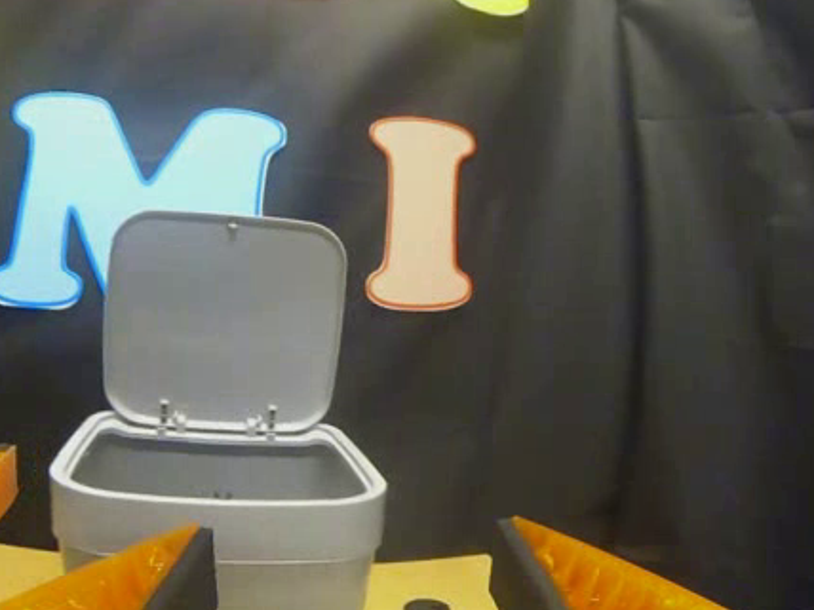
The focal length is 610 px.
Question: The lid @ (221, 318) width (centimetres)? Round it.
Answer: 21

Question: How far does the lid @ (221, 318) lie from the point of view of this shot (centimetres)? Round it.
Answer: 50

